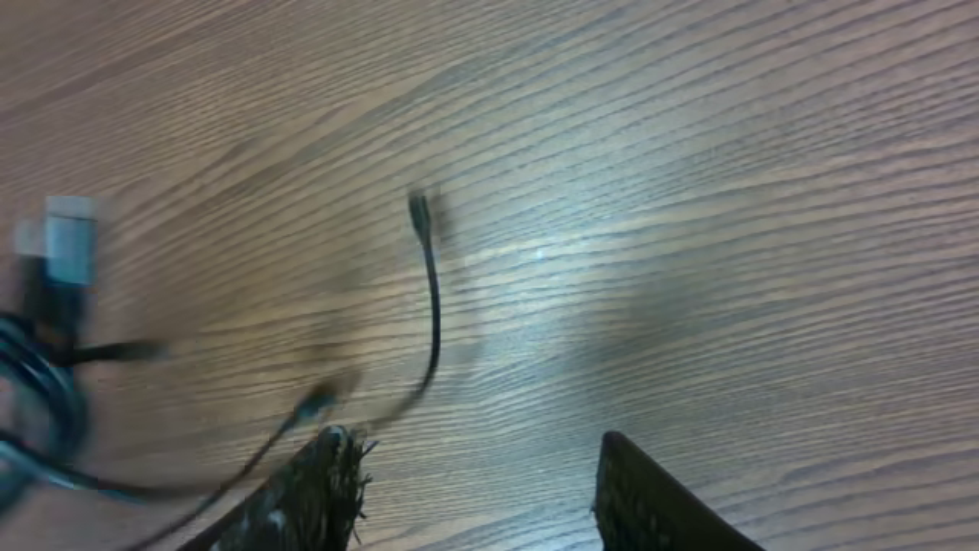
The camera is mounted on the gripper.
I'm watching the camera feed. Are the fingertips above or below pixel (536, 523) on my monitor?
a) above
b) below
a
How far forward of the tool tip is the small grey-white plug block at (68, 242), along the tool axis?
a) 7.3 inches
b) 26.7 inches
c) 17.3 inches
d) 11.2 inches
d
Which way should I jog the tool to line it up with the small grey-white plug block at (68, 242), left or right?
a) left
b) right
a
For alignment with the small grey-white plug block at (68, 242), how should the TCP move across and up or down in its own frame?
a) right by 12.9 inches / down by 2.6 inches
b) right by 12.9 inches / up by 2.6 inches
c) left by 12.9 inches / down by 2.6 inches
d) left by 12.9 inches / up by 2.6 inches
c
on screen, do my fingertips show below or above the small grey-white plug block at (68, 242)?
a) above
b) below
b
